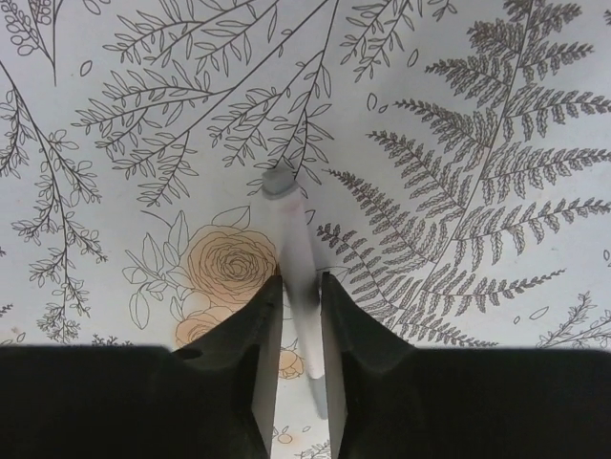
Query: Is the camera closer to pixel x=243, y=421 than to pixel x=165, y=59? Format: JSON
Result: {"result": true}
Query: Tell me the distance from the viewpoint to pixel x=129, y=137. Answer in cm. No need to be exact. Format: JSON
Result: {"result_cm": 12}
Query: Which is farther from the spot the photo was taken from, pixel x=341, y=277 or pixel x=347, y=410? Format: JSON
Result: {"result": "pixel x=341, y=277"}
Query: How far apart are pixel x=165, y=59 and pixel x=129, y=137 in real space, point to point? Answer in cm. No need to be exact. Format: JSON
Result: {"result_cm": 3}
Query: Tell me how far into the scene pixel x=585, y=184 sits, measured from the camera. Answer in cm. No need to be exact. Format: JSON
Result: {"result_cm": 13}
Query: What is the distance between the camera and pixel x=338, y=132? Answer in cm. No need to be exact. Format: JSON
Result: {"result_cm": 12}
